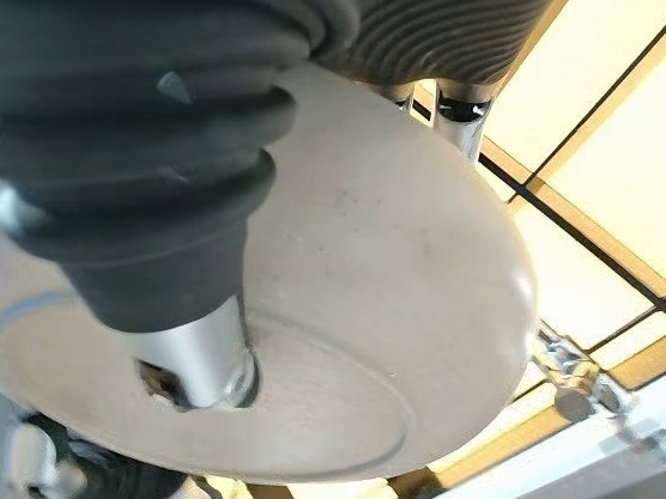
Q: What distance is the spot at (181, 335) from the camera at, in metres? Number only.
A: 0.070
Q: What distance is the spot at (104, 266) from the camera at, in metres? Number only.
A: 0.055
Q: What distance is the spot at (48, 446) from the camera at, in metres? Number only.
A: 0.154
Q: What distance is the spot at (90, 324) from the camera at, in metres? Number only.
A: 0.104
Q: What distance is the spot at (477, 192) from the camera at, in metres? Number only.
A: 0.088
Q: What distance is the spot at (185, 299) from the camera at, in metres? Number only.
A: 0.066
